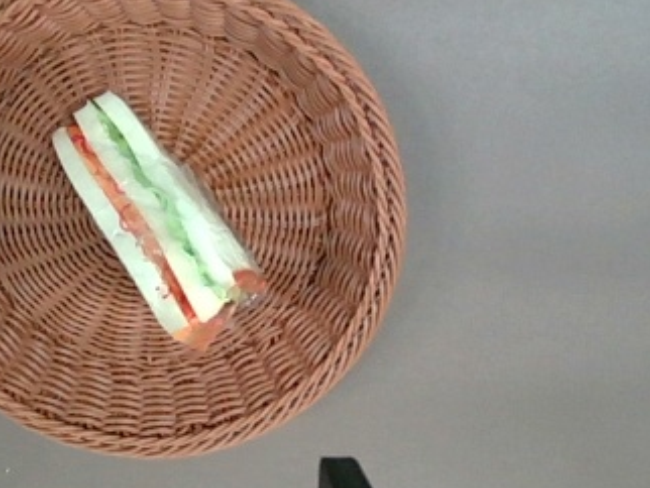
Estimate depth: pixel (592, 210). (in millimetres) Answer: 518 millimetres.
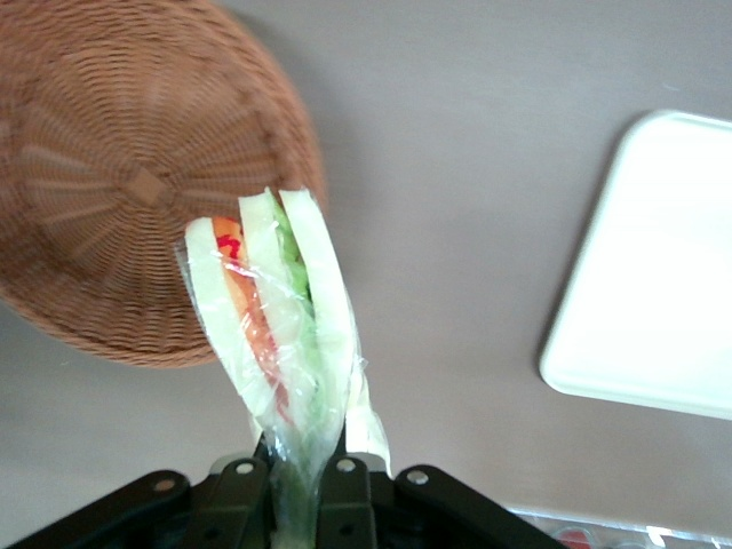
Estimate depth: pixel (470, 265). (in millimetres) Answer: 399 millimetres.
